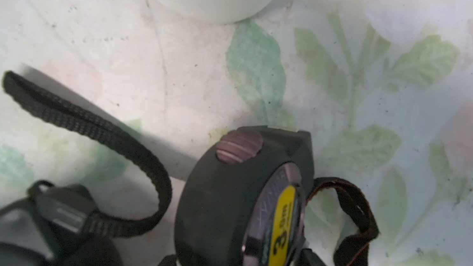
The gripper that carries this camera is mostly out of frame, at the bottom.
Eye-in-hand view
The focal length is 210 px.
The alignment correction needed for the dark strap @ (41,103) in the tool frame is 8 centimeters left and 6 centimeters up.
Viewed through the wrist-mounted camera, the yellow face label is displaced vertically from the gripper's boresight by 2 centimeters up.
Judging by eye, the yellow face label is 8 centimeters from the camera.
